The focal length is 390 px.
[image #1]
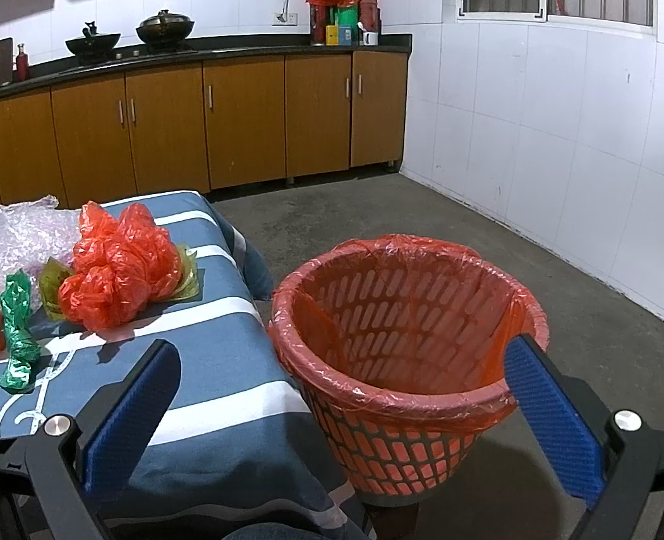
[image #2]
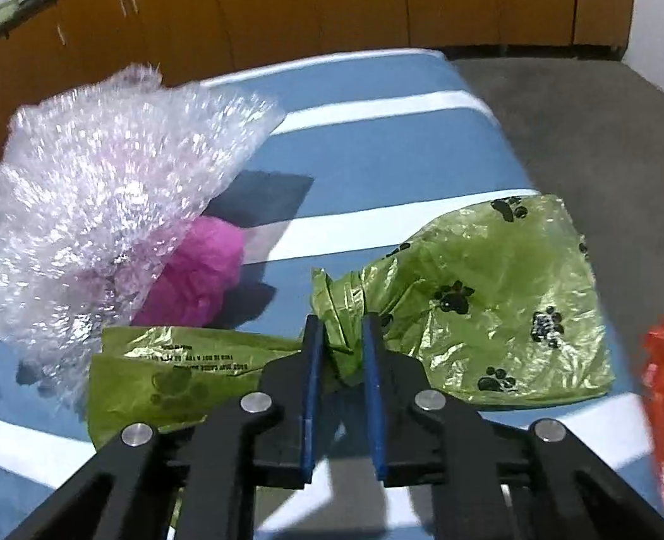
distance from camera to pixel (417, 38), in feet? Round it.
5ft.
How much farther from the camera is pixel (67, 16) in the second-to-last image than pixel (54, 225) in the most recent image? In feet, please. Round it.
4ft.
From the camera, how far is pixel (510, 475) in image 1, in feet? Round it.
2ft.
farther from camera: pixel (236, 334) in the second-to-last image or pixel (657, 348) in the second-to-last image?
Pixel (657, 348) in the second-to-last image.
